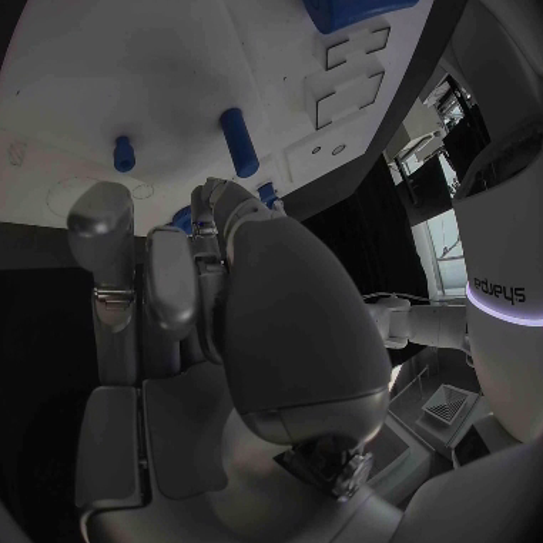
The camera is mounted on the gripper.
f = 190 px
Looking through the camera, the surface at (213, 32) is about 5.5 centimeters away.
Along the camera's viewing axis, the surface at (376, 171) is 143.3 centimeters out.
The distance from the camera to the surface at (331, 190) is 51.2 centimeters.
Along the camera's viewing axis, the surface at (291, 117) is 15.8 centimeters out.
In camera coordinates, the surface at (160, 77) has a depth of 6.1 centimeters.
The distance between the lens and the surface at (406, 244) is 142.6 centimeters.
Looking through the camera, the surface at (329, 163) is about 29.5 centimeters away.
